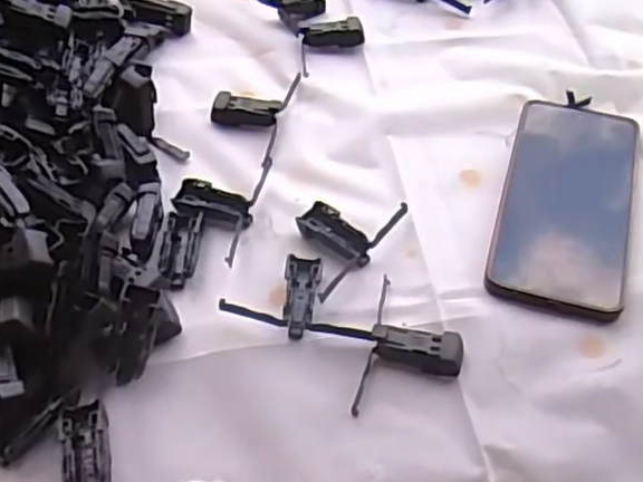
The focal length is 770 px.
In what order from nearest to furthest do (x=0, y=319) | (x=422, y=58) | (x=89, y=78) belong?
1. (x=0, y=319)
2. (x=89, y=78)
3. (x=422, y=58)

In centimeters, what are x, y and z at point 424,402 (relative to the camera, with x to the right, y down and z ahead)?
(5.3, 8.2, 39.1)

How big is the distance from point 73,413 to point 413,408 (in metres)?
0.17

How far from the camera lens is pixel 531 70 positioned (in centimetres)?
54.5

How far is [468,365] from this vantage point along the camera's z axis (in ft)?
1.32

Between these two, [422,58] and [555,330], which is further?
[422,58]

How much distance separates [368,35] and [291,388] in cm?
30.2

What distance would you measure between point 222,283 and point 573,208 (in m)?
0.21

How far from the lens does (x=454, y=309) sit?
1.391ft

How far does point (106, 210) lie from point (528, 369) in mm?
253

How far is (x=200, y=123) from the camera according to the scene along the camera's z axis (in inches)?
20.42

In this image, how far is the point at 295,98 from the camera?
0.54 metres

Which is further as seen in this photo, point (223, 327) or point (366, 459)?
point (223, 327)

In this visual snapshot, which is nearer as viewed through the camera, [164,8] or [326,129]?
[326,129]

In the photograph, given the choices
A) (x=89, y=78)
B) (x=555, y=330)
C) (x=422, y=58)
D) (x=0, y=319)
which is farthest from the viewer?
(x=422, y=58)

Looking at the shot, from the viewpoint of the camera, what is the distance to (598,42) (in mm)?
569

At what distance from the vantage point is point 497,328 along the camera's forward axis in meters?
0.41

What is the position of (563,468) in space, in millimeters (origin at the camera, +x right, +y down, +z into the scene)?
(116, 109, 365)

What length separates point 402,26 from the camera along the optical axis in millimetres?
594

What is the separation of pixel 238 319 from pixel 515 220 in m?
0.17

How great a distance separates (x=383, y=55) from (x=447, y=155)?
0.11m

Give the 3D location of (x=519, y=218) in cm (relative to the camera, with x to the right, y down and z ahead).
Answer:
(11.9, -1.4, 45.9)

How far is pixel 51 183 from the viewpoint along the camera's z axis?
42.2 centimetres
